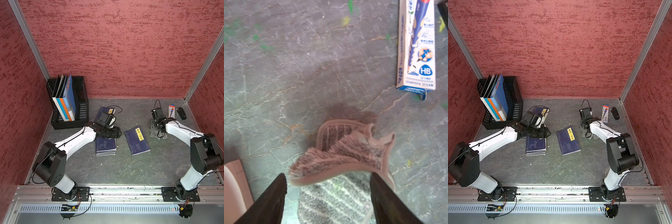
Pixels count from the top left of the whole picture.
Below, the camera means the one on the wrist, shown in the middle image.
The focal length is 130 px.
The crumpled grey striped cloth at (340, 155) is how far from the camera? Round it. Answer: About 13 cm from the camera.
